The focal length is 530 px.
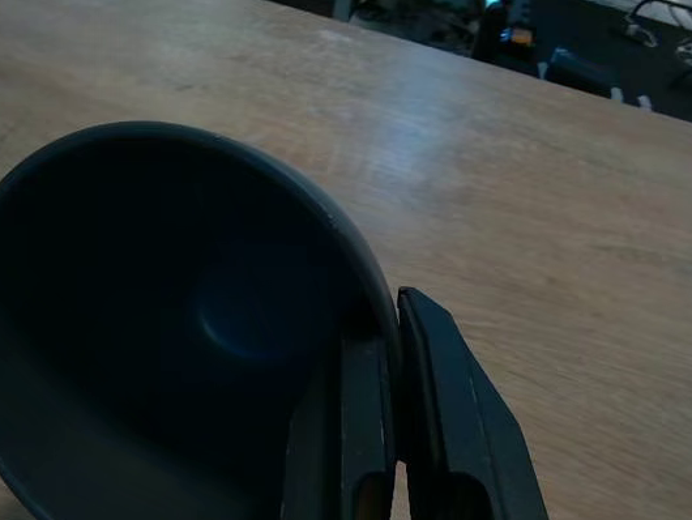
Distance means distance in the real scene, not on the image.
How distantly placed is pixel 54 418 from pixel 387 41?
38.8 centimetres

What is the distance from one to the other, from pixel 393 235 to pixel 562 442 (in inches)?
4.64

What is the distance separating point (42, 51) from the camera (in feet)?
1.038

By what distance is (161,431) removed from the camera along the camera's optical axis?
13.7 centimetres

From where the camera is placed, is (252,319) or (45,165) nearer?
(45,165)

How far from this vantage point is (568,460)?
0.208 meters

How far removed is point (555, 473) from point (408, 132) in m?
0.216

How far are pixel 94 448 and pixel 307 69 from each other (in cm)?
30.4

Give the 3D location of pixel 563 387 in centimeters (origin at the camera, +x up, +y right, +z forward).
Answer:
(-5.3, 9.1, 23.0)

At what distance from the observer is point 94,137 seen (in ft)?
0.276

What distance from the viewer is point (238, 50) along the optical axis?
0.368 meters

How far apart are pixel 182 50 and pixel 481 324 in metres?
0.265

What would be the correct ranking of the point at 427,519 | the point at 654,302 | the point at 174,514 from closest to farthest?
the point at 427,519, the point at 174,514, the point at 654,302

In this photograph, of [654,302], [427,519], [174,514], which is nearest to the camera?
[427,519]

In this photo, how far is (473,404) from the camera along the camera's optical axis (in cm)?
7.4

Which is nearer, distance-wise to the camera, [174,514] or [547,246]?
[174,514]

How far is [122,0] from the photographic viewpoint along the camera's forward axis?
0.382 metres

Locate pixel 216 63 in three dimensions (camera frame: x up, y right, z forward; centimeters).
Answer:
(13.2, -8.8, 35.1)

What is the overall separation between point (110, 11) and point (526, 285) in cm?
33.5

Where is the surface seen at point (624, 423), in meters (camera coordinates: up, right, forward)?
(-0.066, 0.113, 0.225)

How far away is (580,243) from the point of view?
0.301 metres

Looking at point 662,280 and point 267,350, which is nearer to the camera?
point 267,350

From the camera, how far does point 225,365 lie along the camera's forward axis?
0.148 m
